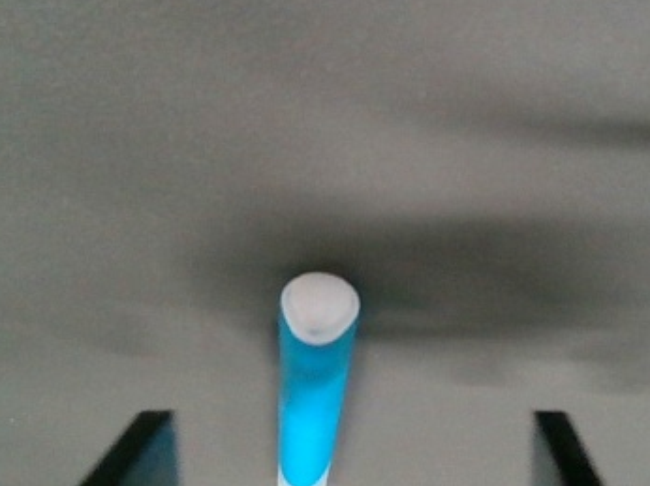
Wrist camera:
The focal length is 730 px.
Is point (453,438) at a shallower depth than the marker at (312,393)? (yes/no)
Answer:
no
Point (528,346) — depth? I need it in millimetres.
Answer:
153 millimetres
Checking: how far is point (262,227) from my camera right now? I need it in millimetres.
Answer:
133 millimetres
distance from camera to point (534,207)? I need it in millimetres.
Answer:
116 millimetres
Judging from the image, how far is the marker at (312,393) from point (369,70)? I need it in millimetres.
Answer:
83 millimetres
Where along the depth axis is point (53,400), counting from the camera? I need it in millimetres.
Answer:
219 millimetres
When you look at this photo, can you tell me which of the two, point (369,70) or point (196,485), is positioned farther away from the camera that took it?
Answer:
point (196,485)
